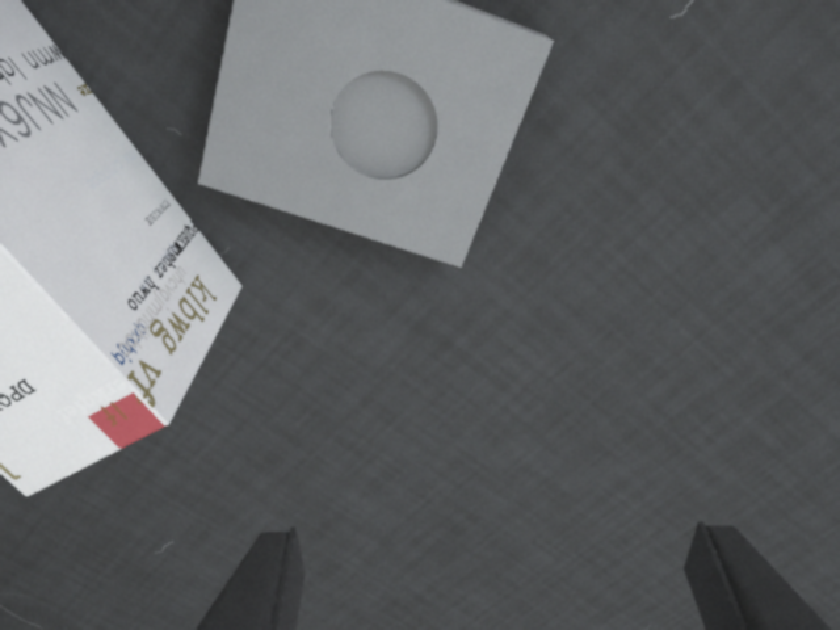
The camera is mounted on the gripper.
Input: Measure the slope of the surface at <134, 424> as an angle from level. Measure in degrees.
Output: 0
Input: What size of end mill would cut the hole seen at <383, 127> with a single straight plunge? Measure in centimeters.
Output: 4.2
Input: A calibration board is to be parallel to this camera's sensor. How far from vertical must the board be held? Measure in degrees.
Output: 61
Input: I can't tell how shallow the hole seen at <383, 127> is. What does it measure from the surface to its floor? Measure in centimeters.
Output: 0.4
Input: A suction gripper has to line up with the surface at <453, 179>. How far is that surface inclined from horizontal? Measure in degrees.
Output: 0
